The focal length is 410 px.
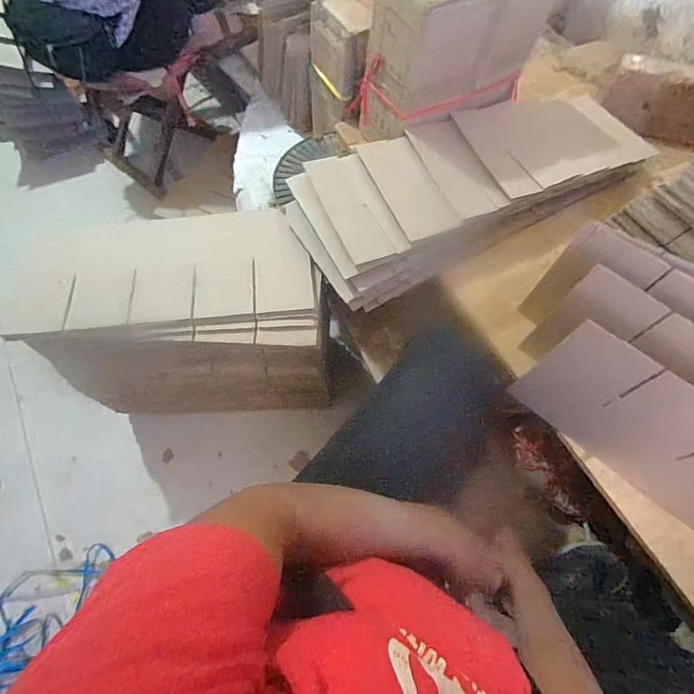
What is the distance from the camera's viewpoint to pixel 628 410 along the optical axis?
552 mm

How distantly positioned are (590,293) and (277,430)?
2.263ft

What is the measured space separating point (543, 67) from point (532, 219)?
47.7 cm

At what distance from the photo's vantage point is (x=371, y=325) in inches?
31.67

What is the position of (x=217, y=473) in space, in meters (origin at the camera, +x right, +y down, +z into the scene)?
(-0.299, 0.292, 0.943)

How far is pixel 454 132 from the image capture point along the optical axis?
0.74 meters

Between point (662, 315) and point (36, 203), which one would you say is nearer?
point (662, 315)

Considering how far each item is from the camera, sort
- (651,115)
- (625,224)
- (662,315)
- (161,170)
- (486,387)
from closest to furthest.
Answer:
(662,315), (486,387), (625,224), (651,115), (161,170)

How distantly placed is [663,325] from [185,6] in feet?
4.04

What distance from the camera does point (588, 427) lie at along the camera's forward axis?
584mm

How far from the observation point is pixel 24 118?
1.23 m

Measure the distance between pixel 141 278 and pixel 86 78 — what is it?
65.4cm

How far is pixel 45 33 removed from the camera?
0.89 m

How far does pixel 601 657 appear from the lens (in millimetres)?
431

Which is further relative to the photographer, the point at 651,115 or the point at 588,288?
the point at 651,115

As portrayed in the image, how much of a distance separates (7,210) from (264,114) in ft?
3.01

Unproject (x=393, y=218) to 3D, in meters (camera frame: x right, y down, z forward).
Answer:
(0.075, -0.206, 0.657)

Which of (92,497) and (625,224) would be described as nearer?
(625,224)

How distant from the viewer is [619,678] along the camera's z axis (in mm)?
415

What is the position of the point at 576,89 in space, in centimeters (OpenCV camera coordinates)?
(53.2, -59.5, 94.8)

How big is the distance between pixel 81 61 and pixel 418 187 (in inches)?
33.96

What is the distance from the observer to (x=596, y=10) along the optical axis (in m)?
1.07

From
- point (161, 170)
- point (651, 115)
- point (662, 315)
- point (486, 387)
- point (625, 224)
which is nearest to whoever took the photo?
point (662, 315)
